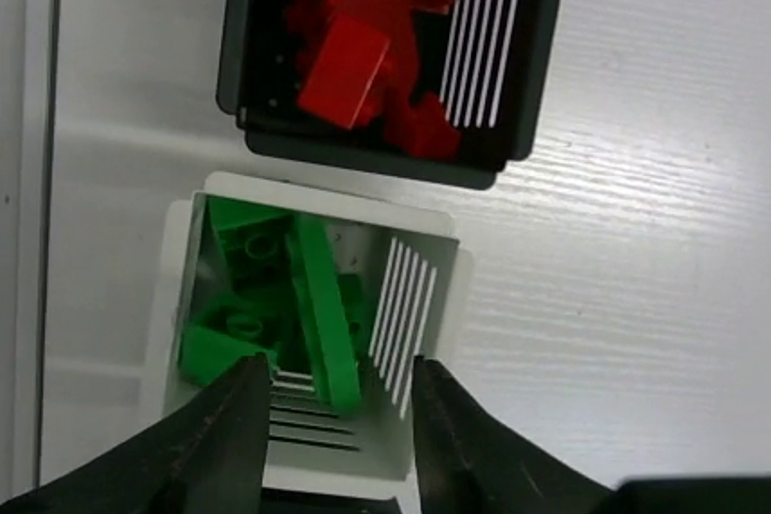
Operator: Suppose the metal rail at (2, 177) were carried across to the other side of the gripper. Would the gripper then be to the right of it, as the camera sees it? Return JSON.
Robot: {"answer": "no"}
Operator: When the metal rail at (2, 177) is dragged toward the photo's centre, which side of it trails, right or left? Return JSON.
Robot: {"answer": "left"}
